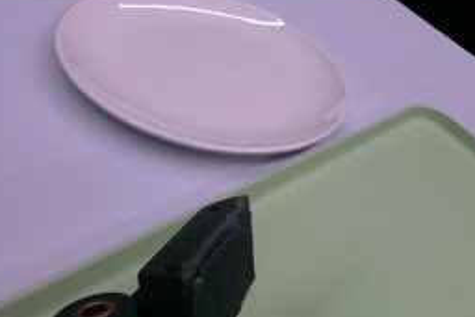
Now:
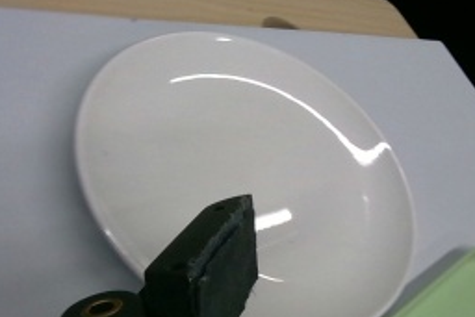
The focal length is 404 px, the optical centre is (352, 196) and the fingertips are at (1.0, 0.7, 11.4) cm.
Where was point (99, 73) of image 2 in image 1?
[63, 12]
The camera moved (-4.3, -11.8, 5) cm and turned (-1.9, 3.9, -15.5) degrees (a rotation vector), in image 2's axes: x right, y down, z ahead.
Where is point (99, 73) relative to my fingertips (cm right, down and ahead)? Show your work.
Same point in image 1: (63, 12)
Lens distortion: small
Corrected for the turn = (63, 12) rotated by (1.9, -3.9, 15.5) degrees = (81, -94)
Parallax in y = -94 - 73 = -167 px
Pixels from centre = -94 - 196 = -290 px
Depth = (focal length × move down - pixels from centre × move ahead) / parallax = (404 × (-11.8) - (-290) × 5) / (-167) = (-4767.2 - (-1450)) / (-167) = -3317.2 / (-167) = 19.9 cm
Right of the camera ≈ -12.6 cm
Down from the camera ≈ -6.2 cm
From the fingertips = (right, down, depth) - fingertips = (-12.6, -6.2, 19.9) - (1.0, 0.7, 11.4) = (-13.6, -6.9, 8.5) cm
Between the fingers? no
